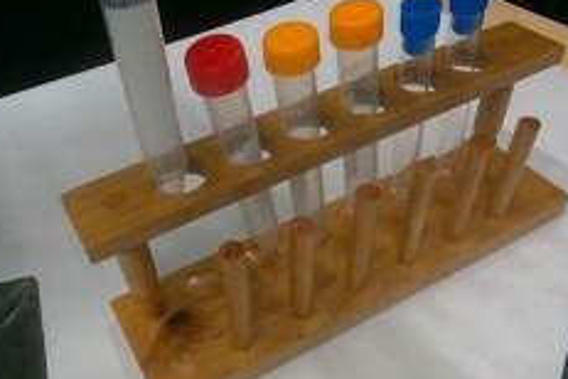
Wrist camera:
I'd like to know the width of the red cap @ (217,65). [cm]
2
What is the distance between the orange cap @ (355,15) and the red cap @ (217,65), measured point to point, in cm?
6
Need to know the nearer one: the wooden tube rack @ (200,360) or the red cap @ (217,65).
red cap
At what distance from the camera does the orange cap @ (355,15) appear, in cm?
20
